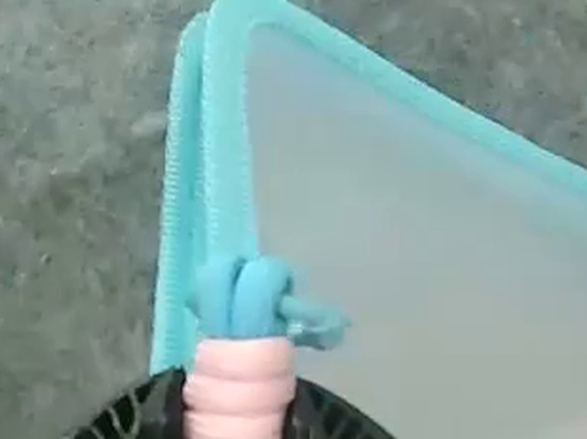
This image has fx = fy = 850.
What's the depth to the point at (x=82, y=320)? 27.5 centimeters
Please tell me the depth of the point at (x=572, y=137) as seen from the camera. 30.6 centimeters
What's the distance between the point at (x=2, y=65) and the point at (x=192, y=401)? 18.9 centimeters
